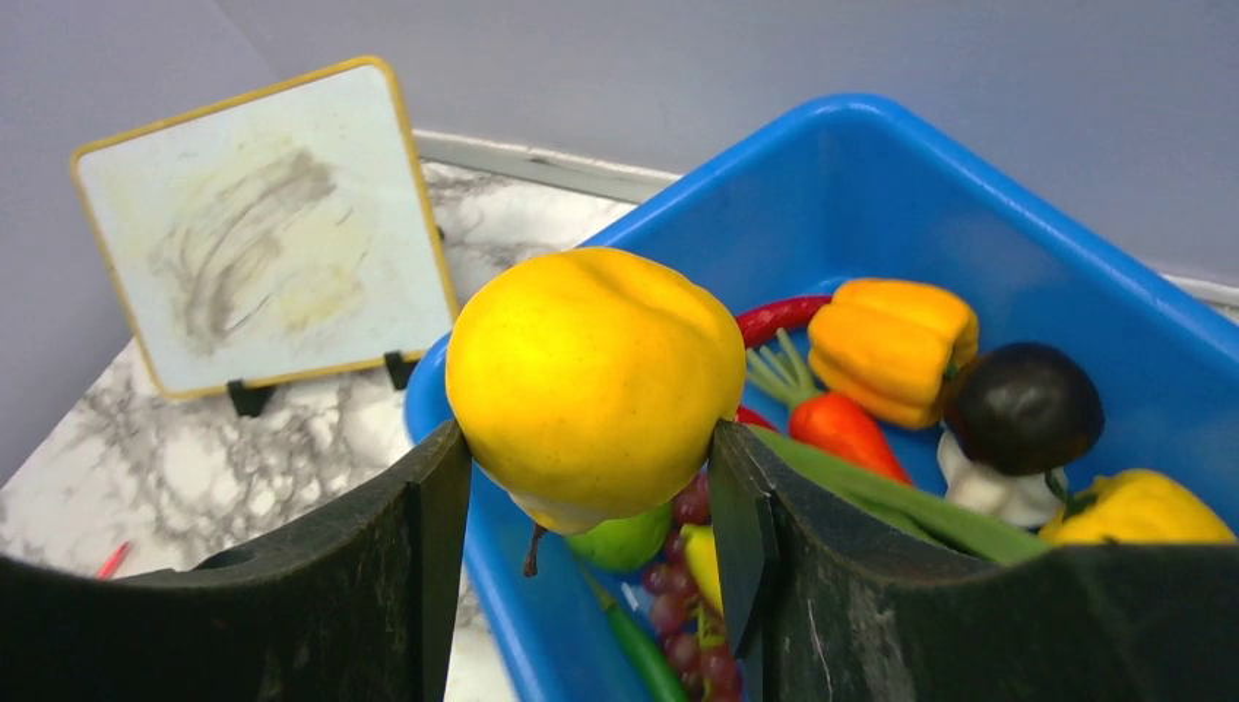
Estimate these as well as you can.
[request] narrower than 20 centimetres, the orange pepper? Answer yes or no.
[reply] yes
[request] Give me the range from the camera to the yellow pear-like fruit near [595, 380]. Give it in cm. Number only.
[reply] 12.5
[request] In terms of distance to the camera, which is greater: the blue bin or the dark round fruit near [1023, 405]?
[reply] blue bin
